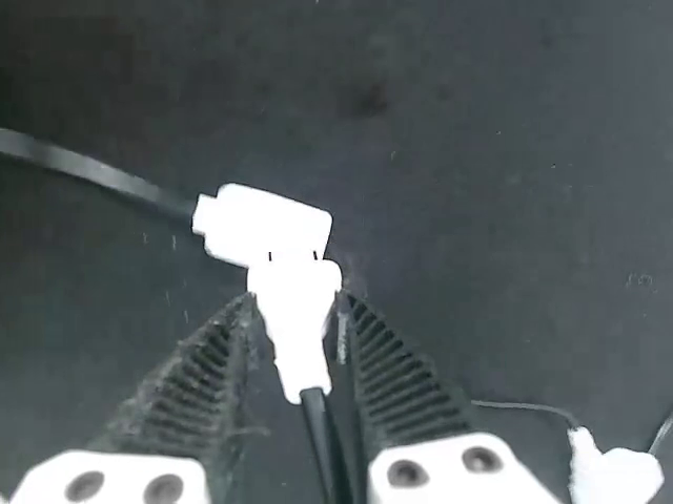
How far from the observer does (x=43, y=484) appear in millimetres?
70

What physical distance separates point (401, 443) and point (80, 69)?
18.3 centimetres

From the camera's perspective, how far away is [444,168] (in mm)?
253

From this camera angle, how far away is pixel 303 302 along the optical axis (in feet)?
0.402

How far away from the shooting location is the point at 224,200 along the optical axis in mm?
198

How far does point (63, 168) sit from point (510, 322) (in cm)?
23.8

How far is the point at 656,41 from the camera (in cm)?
31.5

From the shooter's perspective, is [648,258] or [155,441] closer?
[155,441]

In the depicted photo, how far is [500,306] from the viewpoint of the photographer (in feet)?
0.894

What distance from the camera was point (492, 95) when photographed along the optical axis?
0.263 meters

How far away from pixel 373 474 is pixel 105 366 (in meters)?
0.157

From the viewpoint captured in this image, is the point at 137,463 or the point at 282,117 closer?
the point at 137,463

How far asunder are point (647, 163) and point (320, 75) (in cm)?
23.3

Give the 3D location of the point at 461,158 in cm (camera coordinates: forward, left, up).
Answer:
(25.7, -7.0, 4.7)

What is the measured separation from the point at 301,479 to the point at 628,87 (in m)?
0.304

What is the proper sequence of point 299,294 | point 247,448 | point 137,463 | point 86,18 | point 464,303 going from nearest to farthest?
point 137,463
point 299,294
point 86,18
point 247,448
point 464,303

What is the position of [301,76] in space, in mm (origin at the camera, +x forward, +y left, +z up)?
(220, 13, 78)

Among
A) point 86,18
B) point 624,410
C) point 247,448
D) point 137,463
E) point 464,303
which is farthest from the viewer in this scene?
point 624,410

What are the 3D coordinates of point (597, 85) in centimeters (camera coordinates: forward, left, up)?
(29.5, -16.4, 9.9)

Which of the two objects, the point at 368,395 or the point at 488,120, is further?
the point at 488,120

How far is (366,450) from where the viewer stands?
0.081 m

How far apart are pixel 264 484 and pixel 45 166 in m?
0.166

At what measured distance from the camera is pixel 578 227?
29.3cm
